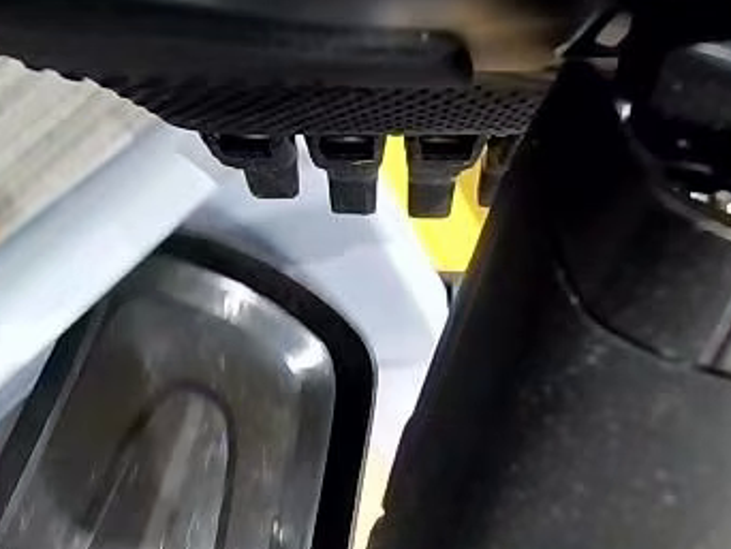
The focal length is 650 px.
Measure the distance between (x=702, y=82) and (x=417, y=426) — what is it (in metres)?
0.05

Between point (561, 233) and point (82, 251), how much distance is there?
0.545ft

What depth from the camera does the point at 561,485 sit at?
2.51 inches

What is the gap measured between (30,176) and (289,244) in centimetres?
45.1

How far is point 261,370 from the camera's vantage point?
1.008 ft

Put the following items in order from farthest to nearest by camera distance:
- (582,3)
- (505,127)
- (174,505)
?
(174,505), (505,127), (582,3)

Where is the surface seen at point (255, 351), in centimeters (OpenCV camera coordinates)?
(-5.3, 3.8, 30.7)

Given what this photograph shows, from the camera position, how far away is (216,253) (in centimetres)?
29.2

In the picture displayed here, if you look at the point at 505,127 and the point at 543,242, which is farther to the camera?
the point at 505,127

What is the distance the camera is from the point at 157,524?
10.50 inches

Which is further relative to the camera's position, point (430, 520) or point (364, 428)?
point (364, 428)

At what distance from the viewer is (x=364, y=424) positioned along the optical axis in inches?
11.89

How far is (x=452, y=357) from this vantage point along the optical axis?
7.4 cm

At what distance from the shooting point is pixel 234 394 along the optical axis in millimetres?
298

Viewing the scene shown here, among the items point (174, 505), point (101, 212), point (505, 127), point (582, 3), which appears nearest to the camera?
point (582, 3)

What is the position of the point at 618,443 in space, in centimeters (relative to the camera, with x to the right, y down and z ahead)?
(2.4, 1.7, 6.1)

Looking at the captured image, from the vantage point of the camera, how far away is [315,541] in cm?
29.2

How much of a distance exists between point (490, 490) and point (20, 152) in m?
0.65

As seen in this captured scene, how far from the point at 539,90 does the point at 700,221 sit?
0.03 m

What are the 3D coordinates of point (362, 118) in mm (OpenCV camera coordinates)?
(-1, -21, 86)

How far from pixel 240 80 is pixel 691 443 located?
0.06 m

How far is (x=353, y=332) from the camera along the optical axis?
30.7 cm

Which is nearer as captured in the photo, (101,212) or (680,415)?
(680,415)
